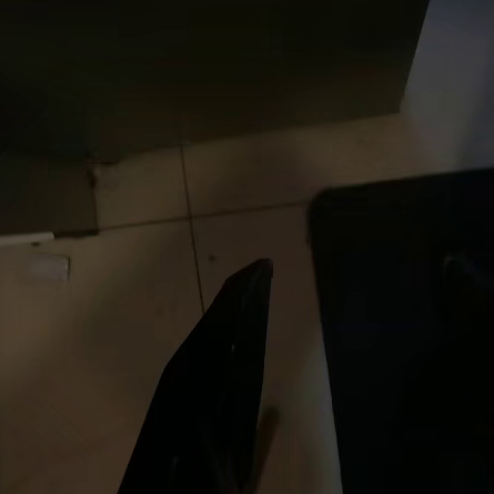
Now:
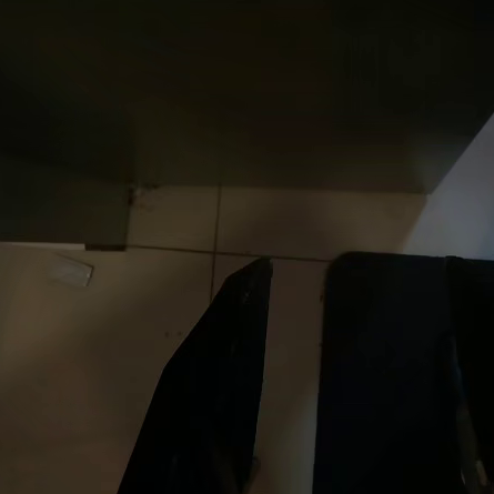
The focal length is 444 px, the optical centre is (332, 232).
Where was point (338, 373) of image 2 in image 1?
[339, 312]
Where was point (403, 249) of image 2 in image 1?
[382, 175]
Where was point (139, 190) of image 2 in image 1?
[98, 169]
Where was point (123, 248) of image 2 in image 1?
[96, 232]
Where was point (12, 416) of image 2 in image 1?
[27, 421]
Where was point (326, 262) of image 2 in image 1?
[305, 204]
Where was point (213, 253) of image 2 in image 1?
[189, 219]
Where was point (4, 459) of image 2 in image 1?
[31, 461]
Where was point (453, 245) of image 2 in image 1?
[431, 162]
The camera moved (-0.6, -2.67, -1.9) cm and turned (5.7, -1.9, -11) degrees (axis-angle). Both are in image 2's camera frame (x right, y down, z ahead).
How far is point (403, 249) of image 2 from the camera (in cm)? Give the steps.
Match in image 1: (382, 175)
Lens distortion: small
With the camera's turn undone = (382, 175) rotated by (-5.7, 1.9, 11) degrees = (402, 231)
Shift in y = 231 - 249 = -18 px
Pixels from centre = 231 - 232 = -1 px
Depth = (focal length * move down - pixels from centre * move ahead) / shift = (444 * (-2.67) - (-1) * (-1.9)) / (-18) = (-1185.48 - 1.9) / (-18) = -1187.38 / (-18) = 66.0 cm
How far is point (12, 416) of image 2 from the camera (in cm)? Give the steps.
Match in image 1: (27, 421)
Lens distortion: too large to triangulate
Depth ≈ 80.8 cm
